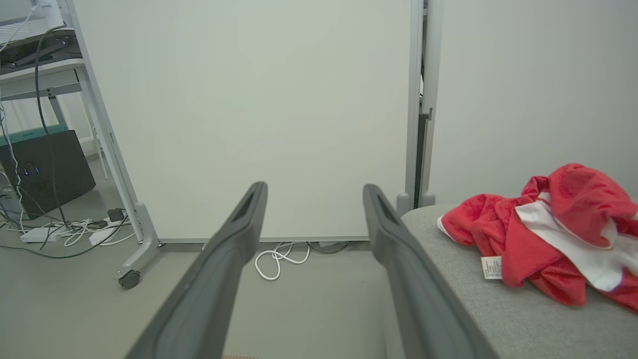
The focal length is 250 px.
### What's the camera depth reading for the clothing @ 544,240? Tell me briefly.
25.6cm or so.

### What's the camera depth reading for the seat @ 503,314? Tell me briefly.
24.5cm or so.

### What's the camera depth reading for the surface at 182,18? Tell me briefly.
66.0cm or so.

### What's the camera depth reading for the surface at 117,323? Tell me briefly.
69.6cm or so.

